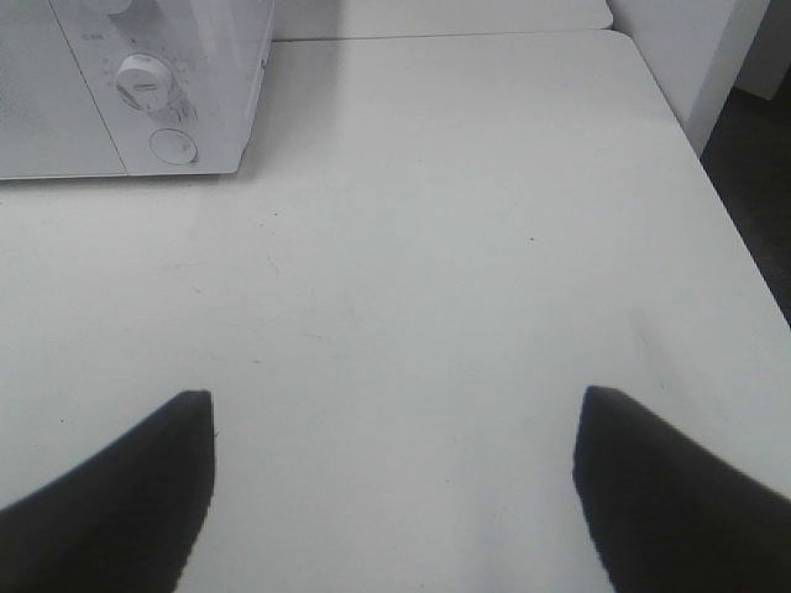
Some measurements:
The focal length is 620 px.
Query: What's the offset between my fingertips and the microwave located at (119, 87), per axis of my own frame, in inches? Roughly is fine. Leave out the unit. Count right and down and forward as positive.
Result: (-7, -1, 14)
